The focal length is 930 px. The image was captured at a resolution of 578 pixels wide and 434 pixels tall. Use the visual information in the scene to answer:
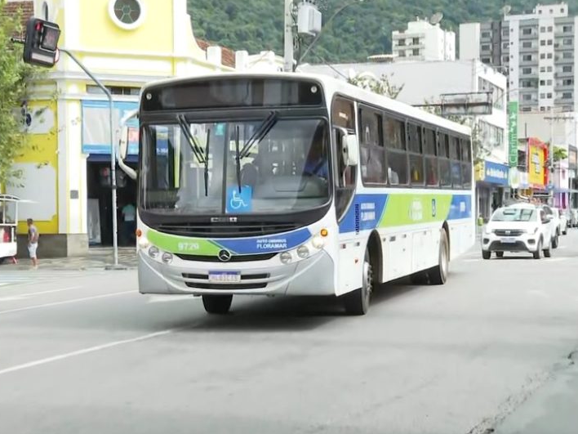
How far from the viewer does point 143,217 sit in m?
12.1

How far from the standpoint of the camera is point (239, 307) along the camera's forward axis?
579 inches

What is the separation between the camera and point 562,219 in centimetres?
5584

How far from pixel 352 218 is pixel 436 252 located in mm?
6256

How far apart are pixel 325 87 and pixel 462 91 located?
60.2 metres

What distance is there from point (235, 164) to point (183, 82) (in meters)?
1.37

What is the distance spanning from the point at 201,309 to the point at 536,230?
1734 centimetres

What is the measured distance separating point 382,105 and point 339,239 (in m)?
3.30

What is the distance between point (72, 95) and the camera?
3522cm

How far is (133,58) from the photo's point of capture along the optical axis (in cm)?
3600

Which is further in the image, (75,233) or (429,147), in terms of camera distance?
(75,233)

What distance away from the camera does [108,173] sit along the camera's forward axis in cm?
3784

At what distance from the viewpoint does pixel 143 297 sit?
56.5 ft

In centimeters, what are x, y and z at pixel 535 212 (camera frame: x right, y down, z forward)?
(806, -13, 3047)

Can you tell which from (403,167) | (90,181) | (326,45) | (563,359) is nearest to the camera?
(563,359)

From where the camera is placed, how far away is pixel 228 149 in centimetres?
1172

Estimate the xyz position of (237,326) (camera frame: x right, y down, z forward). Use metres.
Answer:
(-0.69, 1.46, 12.44)

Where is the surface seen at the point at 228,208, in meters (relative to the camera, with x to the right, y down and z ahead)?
(-0.75, -0.10, 11.57)

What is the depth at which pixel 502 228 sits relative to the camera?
29.3 metres

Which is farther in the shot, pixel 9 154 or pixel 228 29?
pixel 228 29

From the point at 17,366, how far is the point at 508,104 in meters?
70.0

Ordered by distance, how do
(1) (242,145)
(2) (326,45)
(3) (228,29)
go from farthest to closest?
(2) (326,45), (3) (228,29), (1) (242,145)

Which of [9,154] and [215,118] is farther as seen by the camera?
[9,154]
